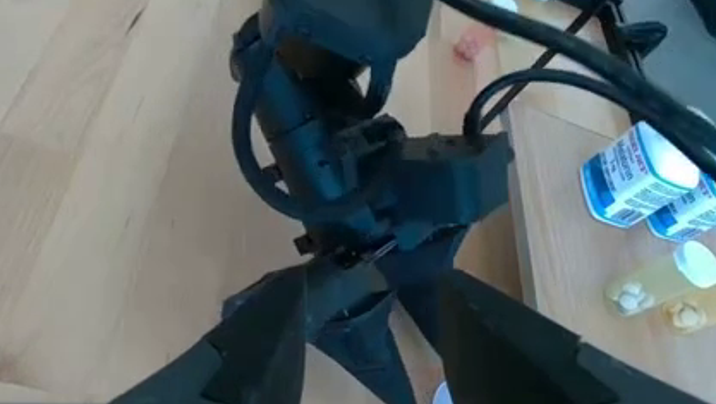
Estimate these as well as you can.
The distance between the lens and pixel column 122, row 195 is 301 mm.
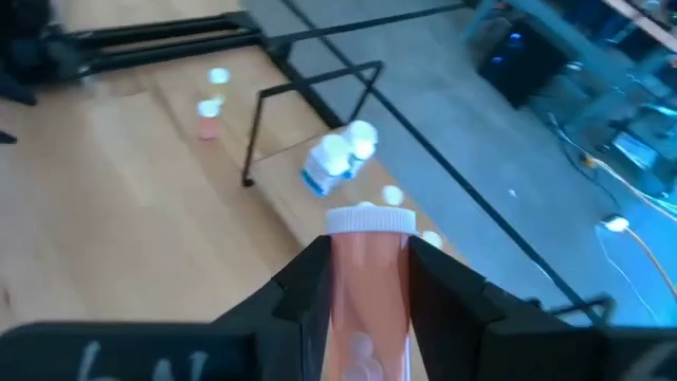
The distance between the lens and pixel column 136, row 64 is 556 mm.
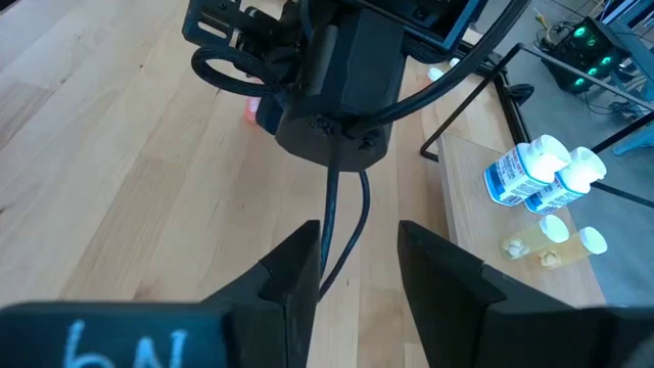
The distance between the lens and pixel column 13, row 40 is 327 mm.
